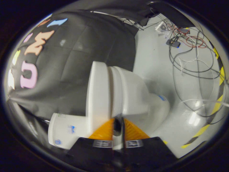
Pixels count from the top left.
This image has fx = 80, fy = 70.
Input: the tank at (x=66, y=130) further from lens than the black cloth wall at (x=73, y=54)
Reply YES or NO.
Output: NO
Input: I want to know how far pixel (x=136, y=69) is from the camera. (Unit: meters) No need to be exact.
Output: 0.73 m
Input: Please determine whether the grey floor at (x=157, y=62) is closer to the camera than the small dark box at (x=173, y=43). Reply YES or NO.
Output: NO
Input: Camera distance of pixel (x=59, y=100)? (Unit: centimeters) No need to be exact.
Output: 57 cm
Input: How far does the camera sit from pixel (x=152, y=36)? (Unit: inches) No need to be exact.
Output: 22 in
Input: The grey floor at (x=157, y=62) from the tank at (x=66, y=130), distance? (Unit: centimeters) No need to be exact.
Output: 83 cm
